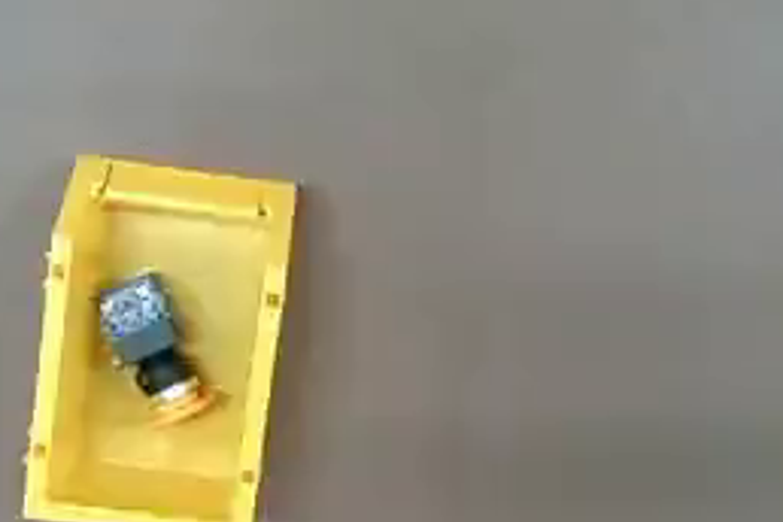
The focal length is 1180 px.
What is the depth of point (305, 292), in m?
0.65
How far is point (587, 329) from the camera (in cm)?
65.4
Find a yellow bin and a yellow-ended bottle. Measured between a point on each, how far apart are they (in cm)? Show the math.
Yellow bin: at (153, 484), depth: about 63.3 cm
Yellow-ended bottle: at (141, 323), depth: about 61.3 cm
Difference across the image: about 8.6 cm
Depth difference = 63.3 - 61.3 = 2.0 cm
Straight-line distance = sqrt(difference across the image^2 + depth difference^2) = sqrt(8.6^2 + 2.0^2) = 8.8 cm
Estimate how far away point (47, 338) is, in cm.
57.2
